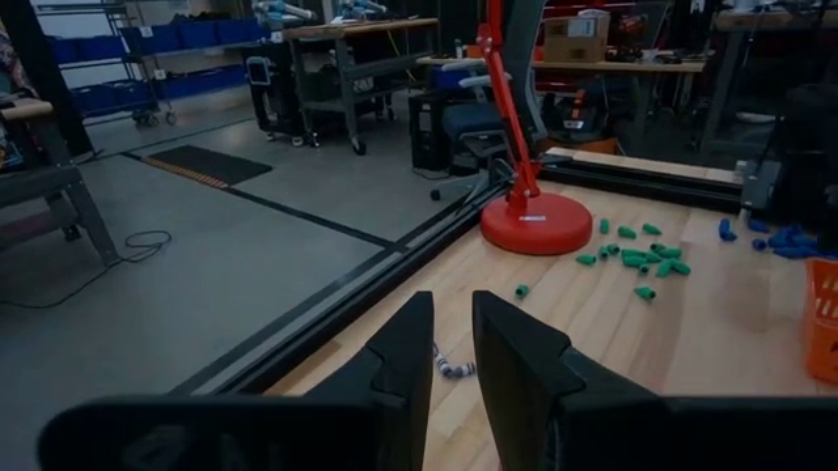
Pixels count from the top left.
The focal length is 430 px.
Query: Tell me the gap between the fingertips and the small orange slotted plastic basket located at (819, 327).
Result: 14.7 in.
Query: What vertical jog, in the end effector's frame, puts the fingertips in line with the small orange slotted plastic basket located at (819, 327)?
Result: 4.7 in down.
